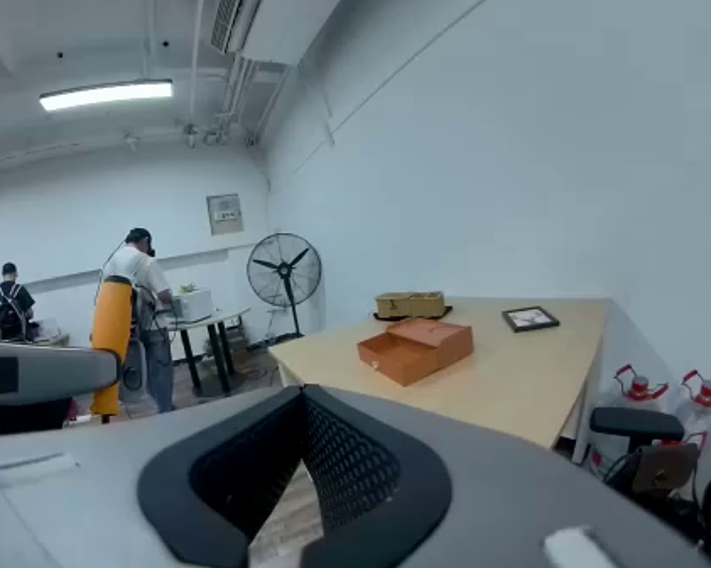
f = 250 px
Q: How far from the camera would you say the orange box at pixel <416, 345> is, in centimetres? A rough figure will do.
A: 75
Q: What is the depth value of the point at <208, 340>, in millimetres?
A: 2798
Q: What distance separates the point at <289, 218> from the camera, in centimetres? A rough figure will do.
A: 303
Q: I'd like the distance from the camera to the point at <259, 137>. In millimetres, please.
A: 3252
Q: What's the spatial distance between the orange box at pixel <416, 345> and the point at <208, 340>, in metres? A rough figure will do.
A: 2.89
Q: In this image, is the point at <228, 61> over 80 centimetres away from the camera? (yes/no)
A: yes
